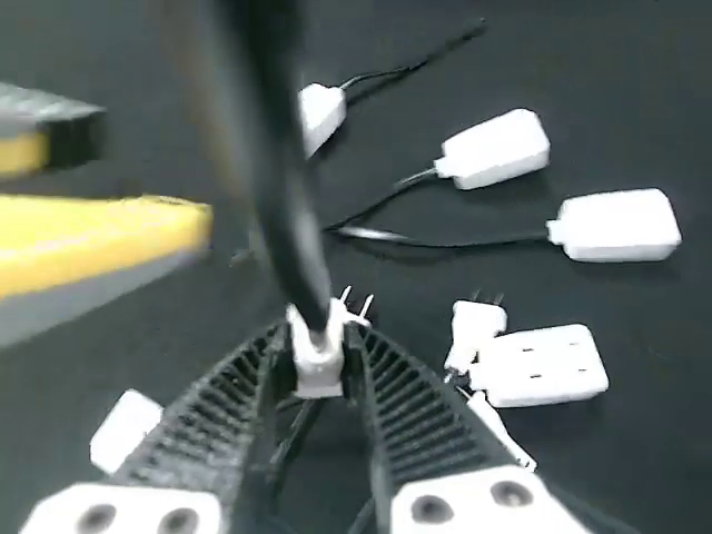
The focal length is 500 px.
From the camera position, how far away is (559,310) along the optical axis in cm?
24.7

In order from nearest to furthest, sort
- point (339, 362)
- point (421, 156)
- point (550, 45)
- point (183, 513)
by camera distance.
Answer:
point (183, 513), point (339, 362), point (421, 156), point (550, 45)

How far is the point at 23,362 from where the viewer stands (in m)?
0.264

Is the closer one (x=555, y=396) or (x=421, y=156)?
(x=555, y=396)

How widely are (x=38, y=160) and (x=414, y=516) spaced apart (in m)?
0.121

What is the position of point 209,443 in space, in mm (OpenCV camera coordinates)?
(-24, 32, 87)

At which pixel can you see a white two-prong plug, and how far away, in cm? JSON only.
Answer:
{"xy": [313, 373], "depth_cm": 12.4}

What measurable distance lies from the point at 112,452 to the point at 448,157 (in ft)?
0.726

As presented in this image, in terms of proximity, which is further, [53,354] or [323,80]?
[323,80]

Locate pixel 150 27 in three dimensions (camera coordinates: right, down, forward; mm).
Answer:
(-153, -179, 392)

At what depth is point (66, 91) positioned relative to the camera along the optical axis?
364 mm

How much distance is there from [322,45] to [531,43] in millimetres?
142

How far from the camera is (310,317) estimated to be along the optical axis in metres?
0.100

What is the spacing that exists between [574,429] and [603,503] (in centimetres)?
3.0

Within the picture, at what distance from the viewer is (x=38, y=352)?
0.266m

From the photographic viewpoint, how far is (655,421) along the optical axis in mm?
219

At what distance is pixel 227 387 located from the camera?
10.1cm

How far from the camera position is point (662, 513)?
0.202m

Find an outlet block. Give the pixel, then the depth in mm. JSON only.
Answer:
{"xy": [542, 365], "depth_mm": 216}
